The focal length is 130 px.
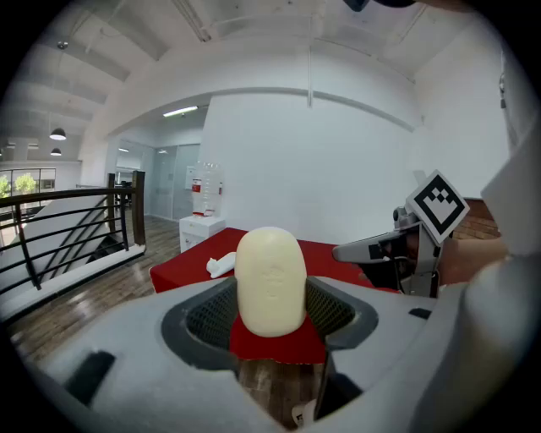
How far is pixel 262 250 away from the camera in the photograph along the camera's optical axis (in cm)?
8.8

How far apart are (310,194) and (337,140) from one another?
548 millimetres

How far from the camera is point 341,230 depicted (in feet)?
3.425

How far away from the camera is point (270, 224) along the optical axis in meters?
1.113

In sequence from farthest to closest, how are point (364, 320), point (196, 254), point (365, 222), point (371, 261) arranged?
1. point (365, 222)
2. point (196, 254)
3. point (371, 261)
4. point (364, 320)

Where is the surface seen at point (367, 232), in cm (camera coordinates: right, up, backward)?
(89.4, -16.2, -101.8)

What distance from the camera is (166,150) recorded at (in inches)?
129.08

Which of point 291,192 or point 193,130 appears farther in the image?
point 193,130

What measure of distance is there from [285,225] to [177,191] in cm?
386.6

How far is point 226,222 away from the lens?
45.59 inches

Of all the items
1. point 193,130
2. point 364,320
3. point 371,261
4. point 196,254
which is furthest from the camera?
point 193,130

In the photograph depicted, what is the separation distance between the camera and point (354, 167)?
96.7cm

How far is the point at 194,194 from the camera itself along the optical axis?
35.37 inches

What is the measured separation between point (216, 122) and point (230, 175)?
1.949 ft

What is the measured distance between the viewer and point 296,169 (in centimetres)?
102.9

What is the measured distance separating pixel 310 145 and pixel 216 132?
895 mm

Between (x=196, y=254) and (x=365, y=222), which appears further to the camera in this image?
(x=365, y=222)

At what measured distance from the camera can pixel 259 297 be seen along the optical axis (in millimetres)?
81

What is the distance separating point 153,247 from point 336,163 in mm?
2978

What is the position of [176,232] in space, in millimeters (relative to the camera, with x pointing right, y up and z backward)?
(-2225, -408, -2581)

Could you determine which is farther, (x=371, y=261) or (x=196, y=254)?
(x=196, y=254)

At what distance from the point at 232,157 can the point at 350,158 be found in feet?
3.438

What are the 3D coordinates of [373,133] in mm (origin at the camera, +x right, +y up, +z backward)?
(978, 792, -899)
